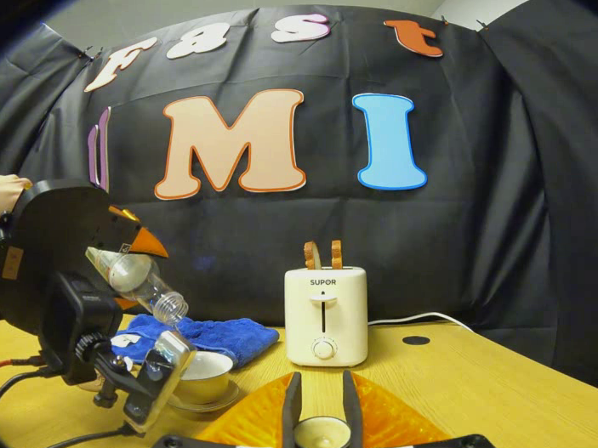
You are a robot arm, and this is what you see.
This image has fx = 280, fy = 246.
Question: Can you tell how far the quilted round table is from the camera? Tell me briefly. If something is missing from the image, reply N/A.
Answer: N/A

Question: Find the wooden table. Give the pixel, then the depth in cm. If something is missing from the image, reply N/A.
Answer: x=504, y=403, 16.9 cm

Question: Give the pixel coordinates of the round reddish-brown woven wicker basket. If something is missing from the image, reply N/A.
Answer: N/A

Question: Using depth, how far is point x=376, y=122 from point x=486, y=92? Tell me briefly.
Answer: I'd say 39.3 cm.

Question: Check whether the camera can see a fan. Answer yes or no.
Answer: No

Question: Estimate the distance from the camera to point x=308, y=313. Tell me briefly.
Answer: About 37.1 cm from the camera.

